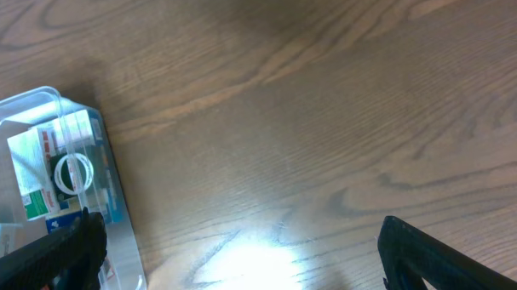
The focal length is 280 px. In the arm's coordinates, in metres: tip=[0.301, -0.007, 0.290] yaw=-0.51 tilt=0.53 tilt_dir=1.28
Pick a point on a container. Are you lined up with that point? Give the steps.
Container: pixel (38, 106)
Going straight down, the gripper lands at: (269, 179)
Offset right in the picture ≈ -0.311 m
Offset up in the picture ≈ 0.097 m
Picture right, in the arm's axes = (cos(yaw), sin(yaw)) = (cos(-0.51), sin(-0.51)) = (0.873, -0.488)
Picture up, in the arm's axes = (-sin(yaw), cos(yaw)) = (0.488, 0.873)
Move = offset right * picture right + offset up * picture up = -0.311 * (0.873, -0.488) + 0.097 * (0.488, 0.873) = (-0.224, 0.236) m
Target = tip + move = (0.301, -0.007) + (-0.224, 0.236) = (0.077, 0.229) m
Distance to move = sqrt((-0.224)^2 + 0.236^2) = 0.325 m
Lined up (within 0.02 m)? 0.325 >= 0.02, so no
